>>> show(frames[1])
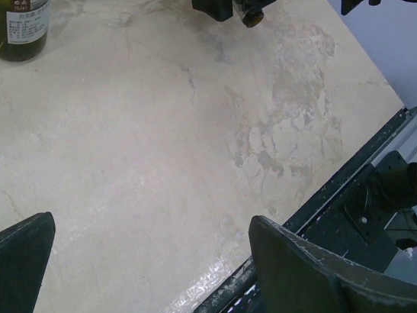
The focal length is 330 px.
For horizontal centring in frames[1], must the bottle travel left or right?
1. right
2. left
1.

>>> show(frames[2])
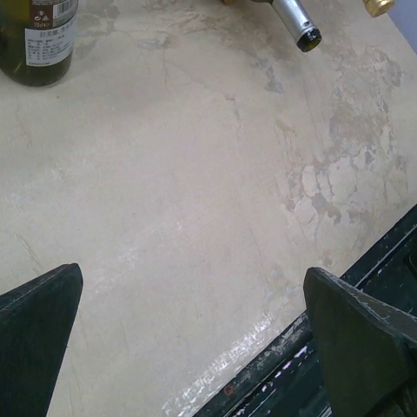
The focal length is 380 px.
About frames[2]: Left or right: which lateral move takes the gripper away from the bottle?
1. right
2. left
1.

